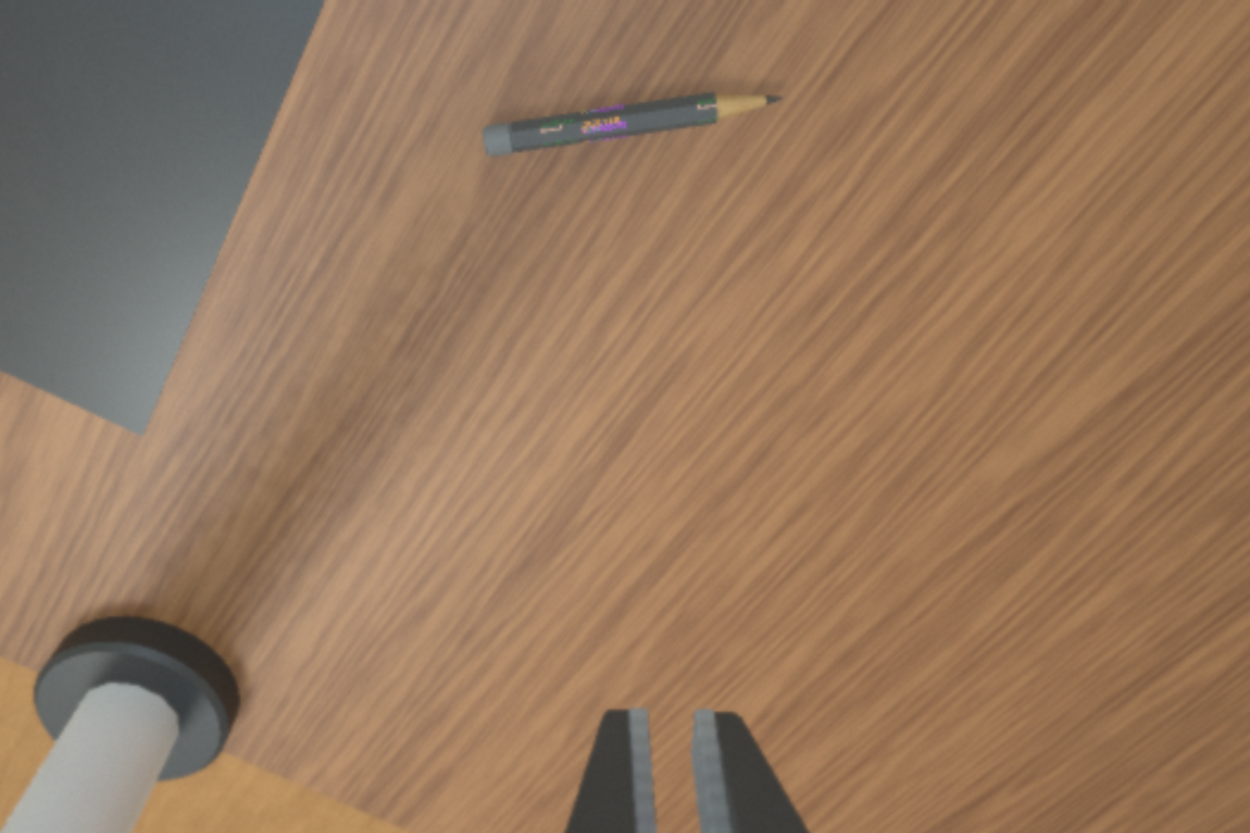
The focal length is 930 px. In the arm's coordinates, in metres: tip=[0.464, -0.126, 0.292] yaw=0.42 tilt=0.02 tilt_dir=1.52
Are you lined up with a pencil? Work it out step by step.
Pencil: at (617, 122)
Going straight down, the gripper lands at: (606, 168)
Error right in the picture ≈ 0.003 m
Error up in the picture ≈ 0.017 m
Picture right, in the arm's axes = (cos(yaw), sin(yaw)) = (cos(0.42), sin(0.42)) = (0.913, 0.408)
Picture up, in the arm's axes = (-sin(yaw), cos(yaw)) = (-0.408, 0.913)
Move = error right * picture right + error up * picture up = 0.003 * (0.913, 0.408) + 0.017 * (-0.408, 0.913) = (-0.004, 0.017) m
Target = tip + move = (0.464, -0.126) + (-0.004, 0.017) = (0.460, -0.109) m
Length of the move = sqrt((-0.004)^2 + 0.017^2) = 0.017 m
Lined up (within 0.02 m)? 0.017 < 0.02, so yes
